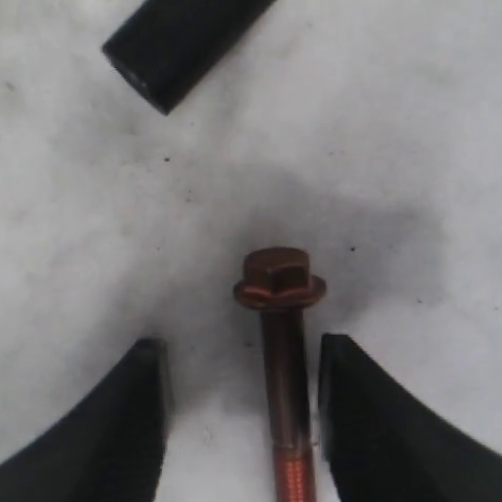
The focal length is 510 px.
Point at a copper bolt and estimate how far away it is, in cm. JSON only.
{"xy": [284, 345], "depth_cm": 11.8}
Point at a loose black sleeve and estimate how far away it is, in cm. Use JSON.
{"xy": [179, 43], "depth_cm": 10.2}
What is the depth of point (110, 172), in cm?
11.3
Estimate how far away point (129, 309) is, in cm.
12.0
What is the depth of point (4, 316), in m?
0.114
